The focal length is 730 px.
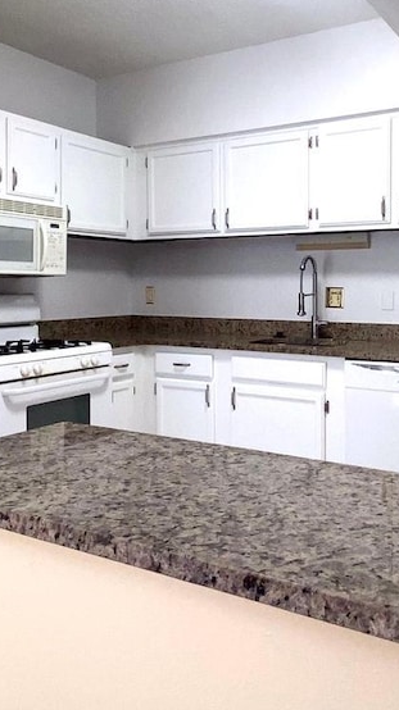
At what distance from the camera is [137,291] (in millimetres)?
5298

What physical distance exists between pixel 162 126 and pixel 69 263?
107cm

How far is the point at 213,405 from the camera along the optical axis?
423cm

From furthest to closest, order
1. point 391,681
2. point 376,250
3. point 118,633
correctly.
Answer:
point 376,250
point 118,633
point 391,681

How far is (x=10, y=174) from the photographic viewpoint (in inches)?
148

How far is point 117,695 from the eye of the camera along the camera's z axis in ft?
3.25

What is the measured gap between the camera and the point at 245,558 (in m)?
0.79

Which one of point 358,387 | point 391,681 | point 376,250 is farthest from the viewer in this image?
point 376,250

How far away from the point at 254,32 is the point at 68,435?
320cm

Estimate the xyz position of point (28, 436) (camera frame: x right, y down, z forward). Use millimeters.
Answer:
(-323, 150, 1415)

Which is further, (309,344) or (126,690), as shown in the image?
(309,344)

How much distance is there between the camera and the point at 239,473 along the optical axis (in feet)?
3.62

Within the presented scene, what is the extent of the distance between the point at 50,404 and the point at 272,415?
1.18 meters

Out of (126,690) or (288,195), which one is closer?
(126,690)

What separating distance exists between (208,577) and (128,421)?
360 centimetres

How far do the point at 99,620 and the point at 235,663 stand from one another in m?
0.21

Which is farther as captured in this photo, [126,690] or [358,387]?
[358,387]

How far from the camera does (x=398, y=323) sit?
165 inches

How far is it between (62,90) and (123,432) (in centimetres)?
375

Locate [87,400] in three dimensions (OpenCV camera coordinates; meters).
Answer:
(-0.60, 0.23, 3.97)

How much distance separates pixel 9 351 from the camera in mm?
3599

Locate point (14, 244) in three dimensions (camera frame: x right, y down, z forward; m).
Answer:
(-0.93, -0.57, 3.68)

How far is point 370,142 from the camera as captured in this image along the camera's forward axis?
12.3ft
